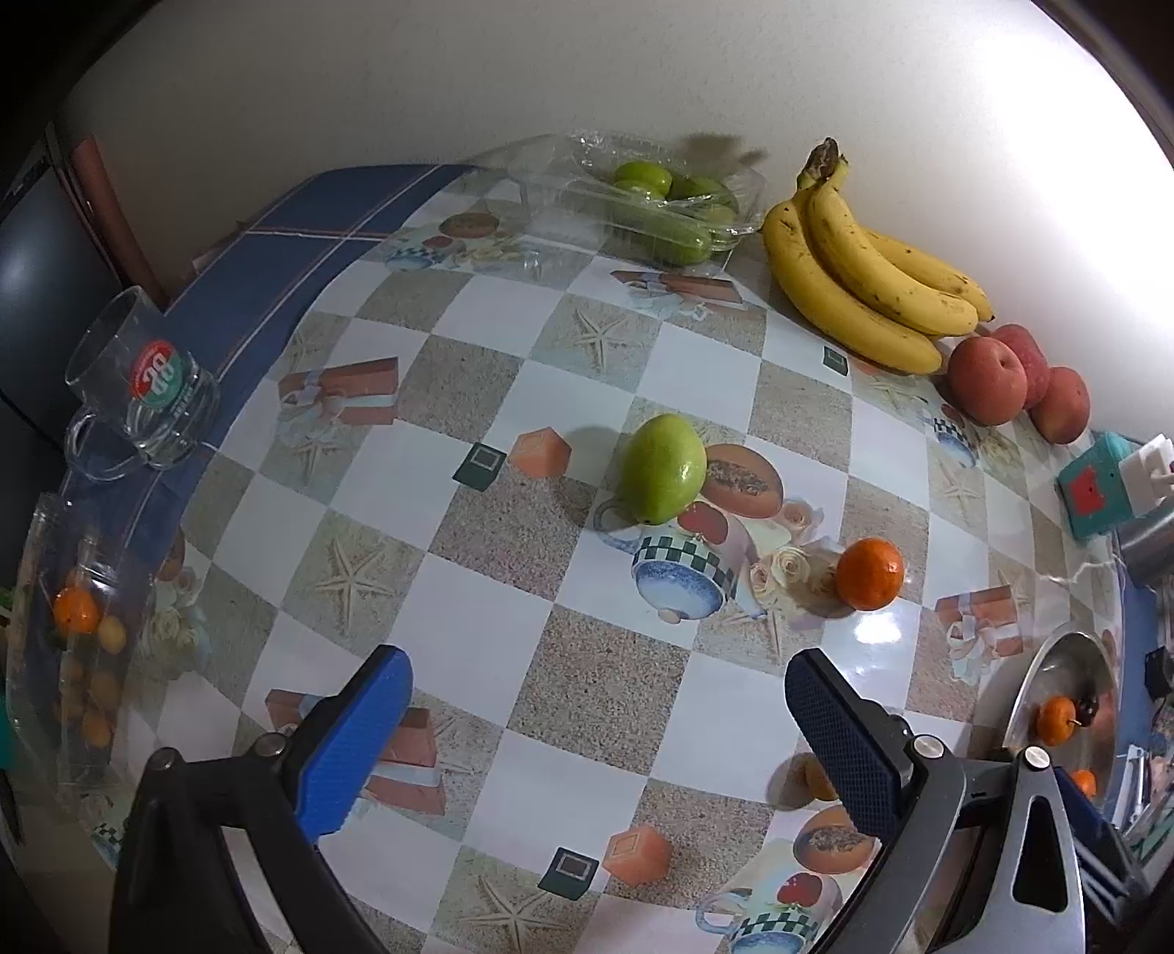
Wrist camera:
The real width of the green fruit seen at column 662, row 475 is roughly 3.9 centimeters.
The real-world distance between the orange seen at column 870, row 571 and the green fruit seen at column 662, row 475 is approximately 11.1 centimeters.
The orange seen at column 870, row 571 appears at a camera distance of 18.4 centimeters.
